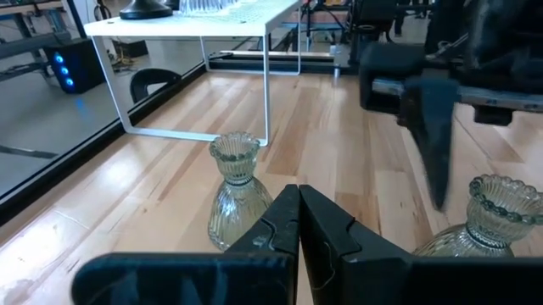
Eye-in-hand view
Depth-wise, of the point at (529,248) and the point at (89,126), the nearer is the point at (529,248).
Depth-wise, of the point at (240,177) and the point at (526,122), the nearer is the point at (240,177).
Depth-wise, of the point at (494,152) and the point at (363,16), the nearer is the point at (494,152).
Straight-line distance, the point at (240,177) to the point at (363,16): 47.0 cm.
The segment joining the point at (526,122) and the point at (494,152) has a length of 12.8 cm.
The point at (181,230) sits 26.2 cm from the camera.
